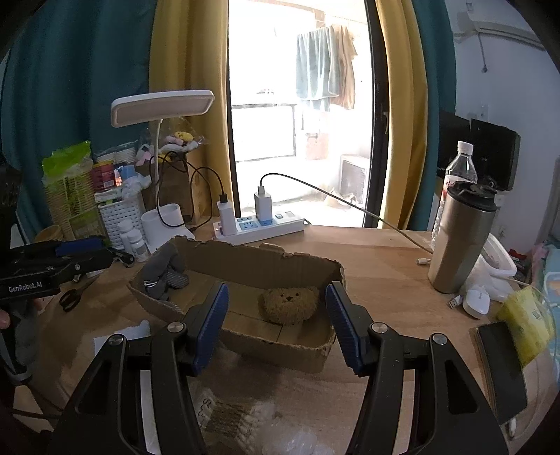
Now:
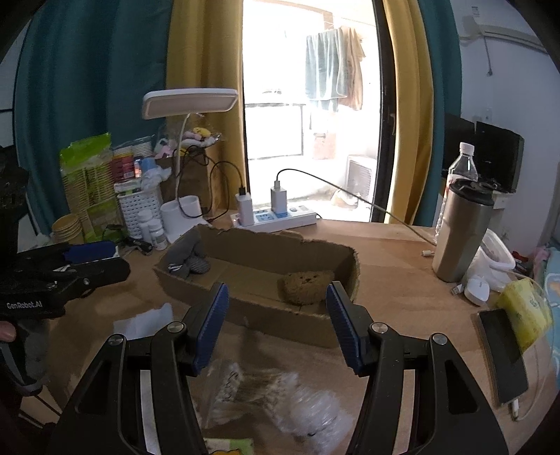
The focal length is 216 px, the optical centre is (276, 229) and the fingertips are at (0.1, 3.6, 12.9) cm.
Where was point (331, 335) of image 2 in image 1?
[313, 358]
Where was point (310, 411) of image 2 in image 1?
[285, 447]
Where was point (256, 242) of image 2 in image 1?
[235, 255]
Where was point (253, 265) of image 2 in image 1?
[233, 279]
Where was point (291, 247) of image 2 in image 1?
[271, 261]
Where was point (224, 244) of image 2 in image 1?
[202, 257]
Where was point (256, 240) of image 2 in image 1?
[235, 254]
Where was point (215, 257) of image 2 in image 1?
[194, 270]
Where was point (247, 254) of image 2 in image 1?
[227, 268]
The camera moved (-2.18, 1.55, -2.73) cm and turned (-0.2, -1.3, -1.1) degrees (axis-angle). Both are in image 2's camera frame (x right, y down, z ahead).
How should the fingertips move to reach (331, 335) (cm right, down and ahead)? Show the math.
Same point in image 1: (313, 358)
Lens distortion: too large to triangulate
Estimated depth ≈ 19.9 cm
Right of the camera ≈ 5.6 cm
Down from the camera ≈ 10.9 cm
Offset = (right, down, depth) - fingertips = (5.6, 10.9, 19.9) - (0.1, 3.6, 12.9) = (5.5, 7.3, 7.0) cm
Between the fingers? no
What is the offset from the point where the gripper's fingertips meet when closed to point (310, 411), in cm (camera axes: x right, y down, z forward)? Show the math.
Same point in image 1: (285, 447)
Lens distortion: too large to triangulate
Estimated depth ≈ 12.0 cm
Right of the camera ≈ 2.6 cm
Down from the camera ≈ 14.0 cm
Offset = (right, down, depth) - fingertips = (2.6, 14.0, 12.0) - (0.1, 3.6, 12.9) = (2.5, 10.4, -0.9) cm
Between the fingers? no
